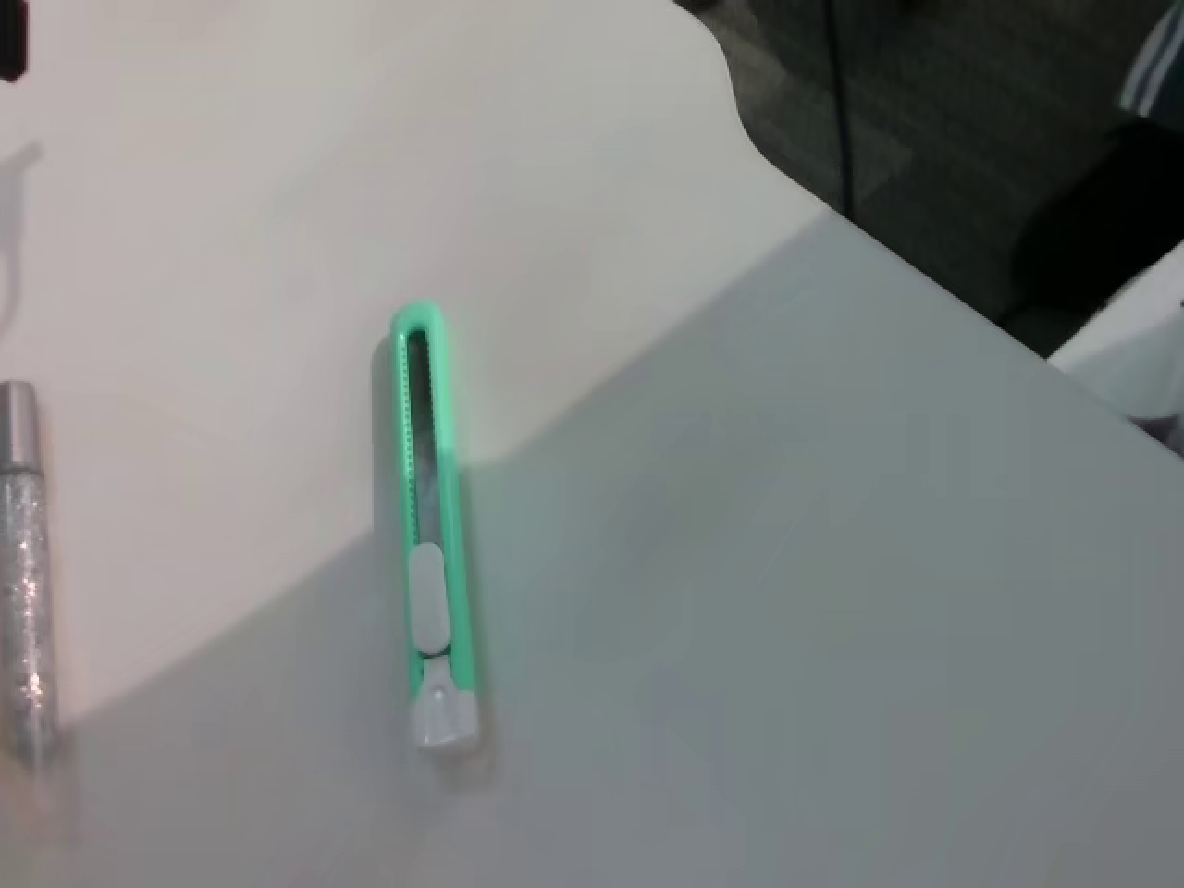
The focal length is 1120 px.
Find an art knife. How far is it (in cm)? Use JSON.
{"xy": [430, 557], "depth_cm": 27.3}
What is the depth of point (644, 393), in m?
0.29
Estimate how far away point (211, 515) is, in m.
0.31
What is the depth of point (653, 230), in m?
0.32
